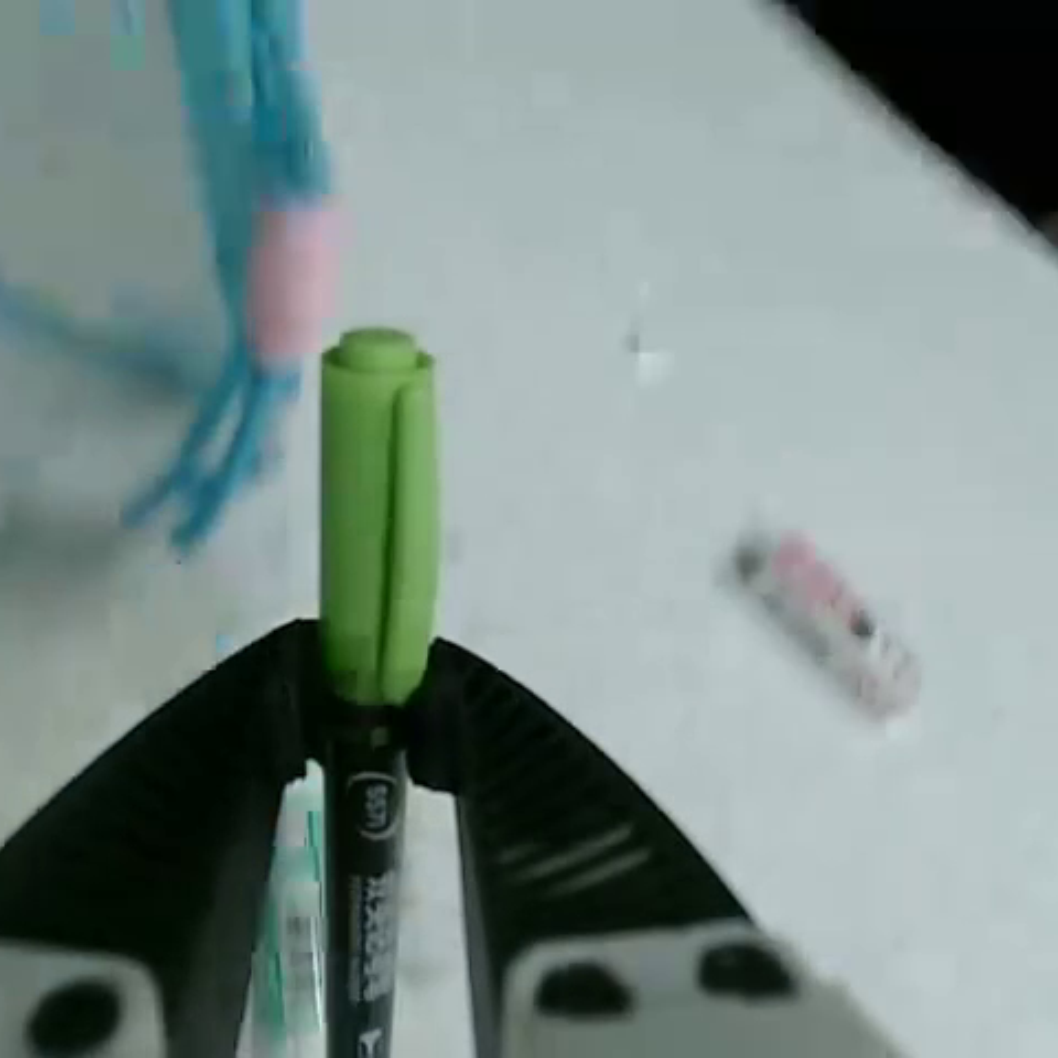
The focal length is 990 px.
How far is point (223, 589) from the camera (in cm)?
27.1
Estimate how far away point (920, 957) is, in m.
0.280
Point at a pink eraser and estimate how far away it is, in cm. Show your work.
Position in the image: (823, 624)
Opposite edges: (746, 535), (914, 703)
Span in pixels = sqrt((914 - 746)^2 + (703 - 535)^2) = 238 px
Actual span ≈ 7.3 cm
Distance = focal length * actual span / span in pixels = 990 * 7.3 / 238 = 30.4 cm
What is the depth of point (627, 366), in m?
0.323
